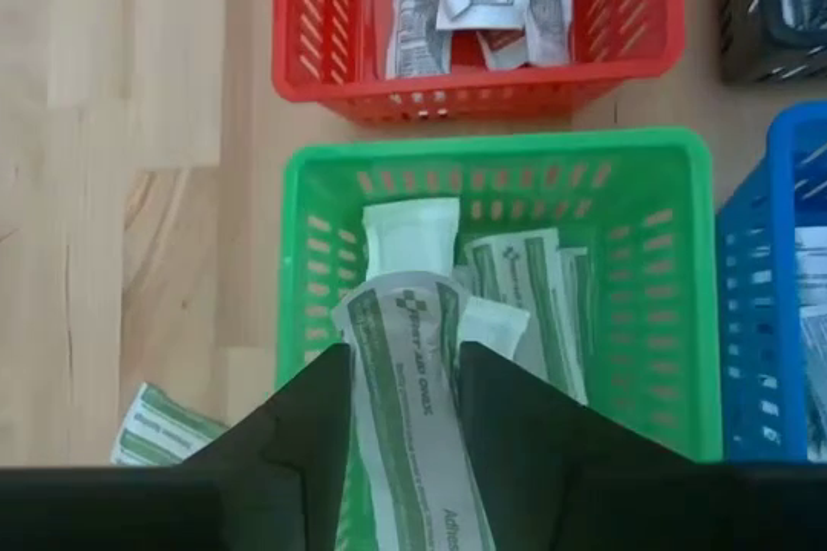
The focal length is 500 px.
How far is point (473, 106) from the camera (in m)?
0.166
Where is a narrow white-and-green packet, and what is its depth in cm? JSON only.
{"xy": [398, 319], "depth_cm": 10.5}
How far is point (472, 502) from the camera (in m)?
0.114
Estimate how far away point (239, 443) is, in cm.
6.2
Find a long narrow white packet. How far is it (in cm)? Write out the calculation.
Location: (412, 227)
Edge pixels: (368, 240), (456, 236)
Span in the image = √((456 − 368)² + (240 − 236)²) = 88 px
Real span ≈ 2.9 cm
Distance = focal length × real span / span in the image = 500 × 2.9 / 88 = 16.5 cm
